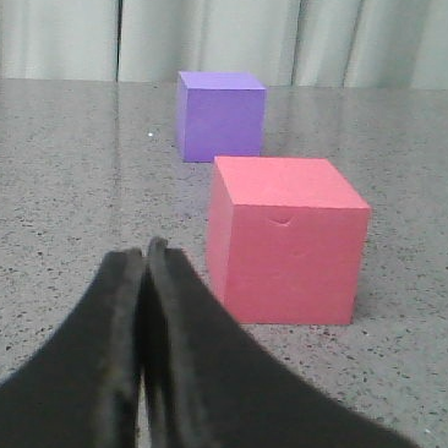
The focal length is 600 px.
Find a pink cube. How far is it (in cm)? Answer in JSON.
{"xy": [287, 225], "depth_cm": 25.8}
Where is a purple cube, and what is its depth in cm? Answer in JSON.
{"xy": [219, 104], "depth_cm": 45.5}
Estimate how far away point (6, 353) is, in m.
0.25
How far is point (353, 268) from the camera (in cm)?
26.6
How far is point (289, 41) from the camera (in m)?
0.71
